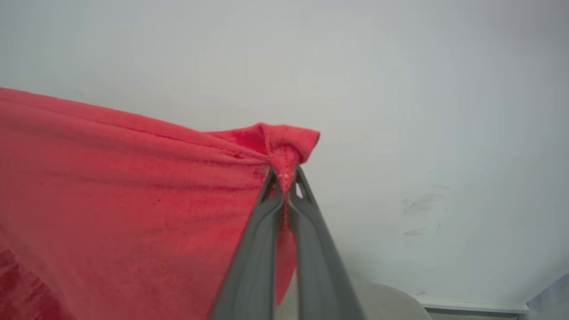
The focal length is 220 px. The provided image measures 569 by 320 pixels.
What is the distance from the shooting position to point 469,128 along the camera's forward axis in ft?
1.282

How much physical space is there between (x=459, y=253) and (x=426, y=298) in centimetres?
22.3

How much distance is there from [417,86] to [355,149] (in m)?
0.148

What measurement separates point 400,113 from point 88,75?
1.855ft

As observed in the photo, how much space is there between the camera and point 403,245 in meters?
0.551

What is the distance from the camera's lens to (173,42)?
0.346 meters

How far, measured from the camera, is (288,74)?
0.366 metres

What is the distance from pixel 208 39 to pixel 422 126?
40.3cm

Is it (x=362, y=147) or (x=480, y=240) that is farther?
(x=480, y=240)

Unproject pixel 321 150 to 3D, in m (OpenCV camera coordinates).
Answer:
(0.075, -0.014, 0.434)

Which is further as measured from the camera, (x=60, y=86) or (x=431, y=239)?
(x=431, y=239)

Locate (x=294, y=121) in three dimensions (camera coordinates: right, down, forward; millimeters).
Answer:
(21, -68, 405)

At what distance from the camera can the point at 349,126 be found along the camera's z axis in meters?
0.407

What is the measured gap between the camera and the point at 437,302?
2.200 feet

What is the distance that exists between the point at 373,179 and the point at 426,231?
21.6 centimetres

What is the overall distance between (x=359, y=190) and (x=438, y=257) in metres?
0.327

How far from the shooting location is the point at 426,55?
0.341 meters

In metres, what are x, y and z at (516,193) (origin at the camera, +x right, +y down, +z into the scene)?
(0.505, 0.077, 0.448)

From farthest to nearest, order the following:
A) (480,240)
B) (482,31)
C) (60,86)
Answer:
(480,240) → (60,86) → (482,31)

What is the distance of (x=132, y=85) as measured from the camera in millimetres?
382

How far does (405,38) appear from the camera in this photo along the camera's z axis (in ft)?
1.092

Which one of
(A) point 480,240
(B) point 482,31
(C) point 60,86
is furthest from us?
(A) point 480,240

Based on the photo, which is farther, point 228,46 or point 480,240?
point 480,240
